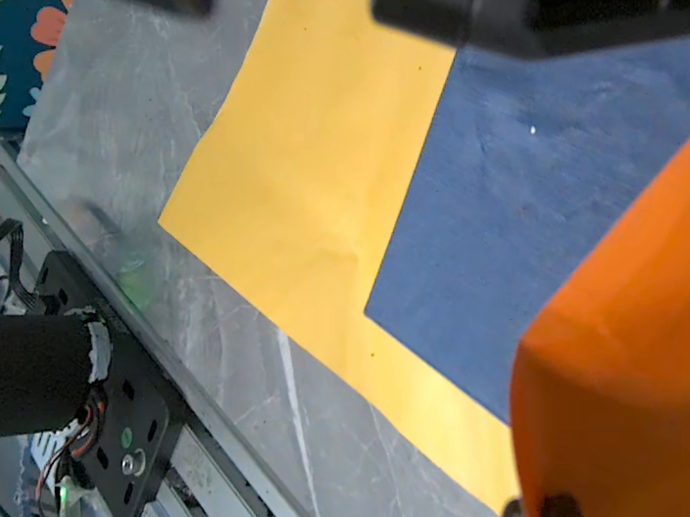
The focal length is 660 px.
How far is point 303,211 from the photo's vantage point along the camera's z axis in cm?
35.1

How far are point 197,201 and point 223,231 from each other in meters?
0.036

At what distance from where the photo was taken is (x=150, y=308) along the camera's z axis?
453 mm

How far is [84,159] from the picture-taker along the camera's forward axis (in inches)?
21.76

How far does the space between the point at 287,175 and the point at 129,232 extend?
0.162 m

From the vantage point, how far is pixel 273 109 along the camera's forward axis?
14.88 inches

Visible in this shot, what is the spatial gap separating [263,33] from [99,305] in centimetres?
19.8

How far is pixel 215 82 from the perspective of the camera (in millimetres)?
428

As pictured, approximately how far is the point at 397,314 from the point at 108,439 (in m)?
0.268

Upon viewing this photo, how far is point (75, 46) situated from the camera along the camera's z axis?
0.599m

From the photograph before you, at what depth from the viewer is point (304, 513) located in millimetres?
331

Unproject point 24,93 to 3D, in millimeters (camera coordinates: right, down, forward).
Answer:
(-286, -153, 715)

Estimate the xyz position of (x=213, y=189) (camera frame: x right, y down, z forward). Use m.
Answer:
(-0.070, -0.040, 0.416)

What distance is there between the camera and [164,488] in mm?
414

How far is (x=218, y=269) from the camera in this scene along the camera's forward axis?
403 millimetres

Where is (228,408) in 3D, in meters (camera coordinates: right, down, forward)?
(-0.052, 0.069, 0.382)
